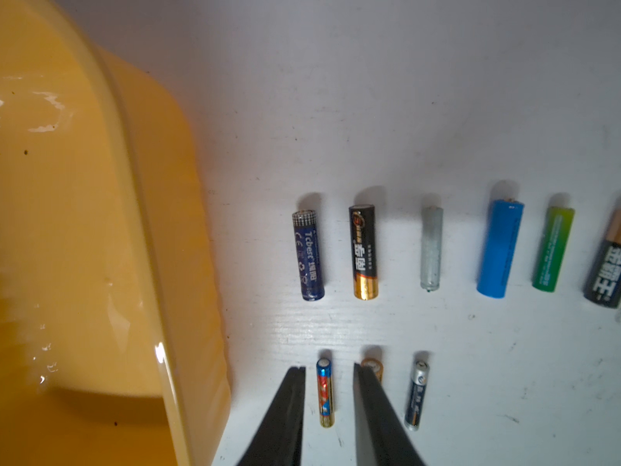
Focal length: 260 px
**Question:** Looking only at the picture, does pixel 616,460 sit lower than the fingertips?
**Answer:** yes

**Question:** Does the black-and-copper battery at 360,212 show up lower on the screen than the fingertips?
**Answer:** no

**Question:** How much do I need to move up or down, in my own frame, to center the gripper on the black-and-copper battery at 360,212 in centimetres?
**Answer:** up by 3.6

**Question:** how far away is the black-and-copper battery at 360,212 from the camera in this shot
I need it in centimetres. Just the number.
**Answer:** 13.5

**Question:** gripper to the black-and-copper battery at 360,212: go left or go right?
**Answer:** right

